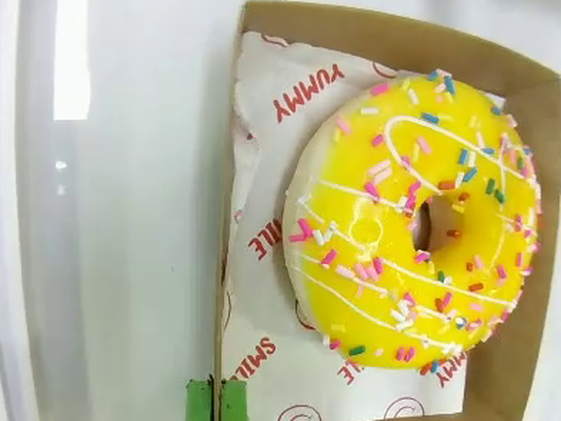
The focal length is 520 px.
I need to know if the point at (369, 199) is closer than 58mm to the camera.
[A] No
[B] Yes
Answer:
A
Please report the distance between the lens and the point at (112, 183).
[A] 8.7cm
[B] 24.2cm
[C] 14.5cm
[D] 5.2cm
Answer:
C
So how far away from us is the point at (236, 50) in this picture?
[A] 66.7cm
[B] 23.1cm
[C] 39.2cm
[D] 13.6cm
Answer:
D
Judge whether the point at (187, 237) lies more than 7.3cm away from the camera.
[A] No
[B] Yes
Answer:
B
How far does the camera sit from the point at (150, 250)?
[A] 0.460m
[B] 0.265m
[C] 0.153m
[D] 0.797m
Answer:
C
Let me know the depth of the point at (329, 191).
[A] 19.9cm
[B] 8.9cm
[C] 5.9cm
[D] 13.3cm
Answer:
D
